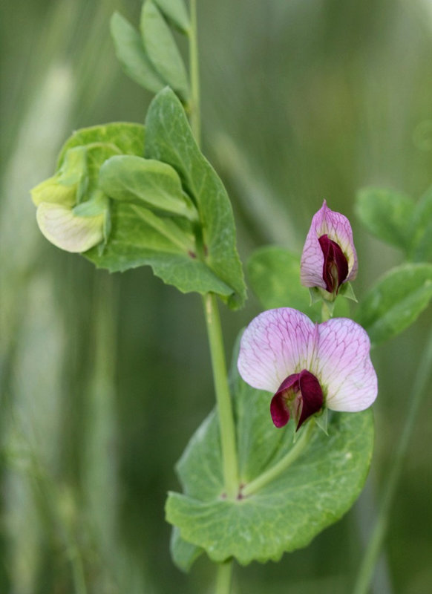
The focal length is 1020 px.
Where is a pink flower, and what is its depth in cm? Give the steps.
Location: (307, 364)
Edge pixels: (240, 346), (375, 383)
Size in the image = √((375 - 240)² + (383 - 346)²) = 140 px
Physical size ≈ 2.2 cm
Depth = focal length × physical size / size in the image = 1020 × 2.2 / 140 = 16.0 cm
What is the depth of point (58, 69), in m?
0.263
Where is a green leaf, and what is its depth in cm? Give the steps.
Location: (198, 186)
Edge pixels: (156, 96), (243, 302)
Size in the image = √((243 - 156)² + (302 - 96)²) = 224 px
Physical size ≈ 3.9 cm
Depth = focal length × physical size / size in the image = 1020 × 3.9 / 224 = 17.8 cm
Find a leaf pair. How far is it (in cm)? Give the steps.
Location: (275, 500)
Edge pixels: (175, 526), (372, 435)
Size in the image = √((372 - 175)² + (526 - 435)²) = 217 px
Physical size ≈ 4.0 cm
Depth = focal length × physical size / size in the image = 1020 × 4.0 / 217 = 18.8 cm
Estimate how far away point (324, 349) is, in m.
0.157
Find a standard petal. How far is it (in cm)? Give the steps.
Location: (344, 365)
Edge pixels: (335, 318), (354, 411)
Size in the image = √((354 - 335)² + (411 - 318)²) = 95 px
Physical size ≈ 1.5 cm
Depth = focal length × physical size / size in the image = 1020 × 1.5 / 95 = 16.1 cm
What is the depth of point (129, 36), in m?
0.188
